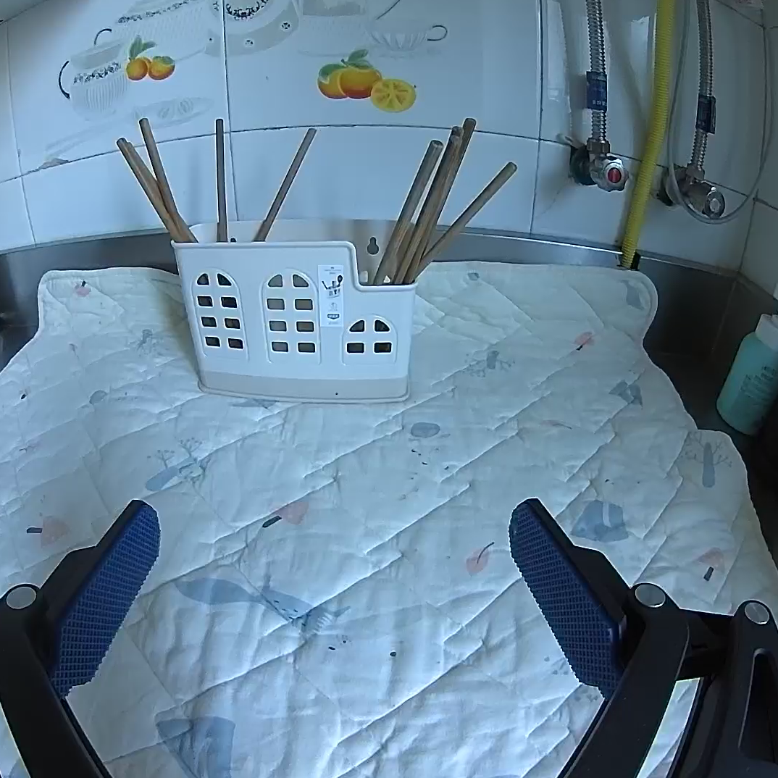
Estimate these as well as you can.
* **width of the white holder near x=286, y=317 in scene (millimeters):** 187
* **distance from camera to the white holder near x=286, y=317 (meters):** 0.348
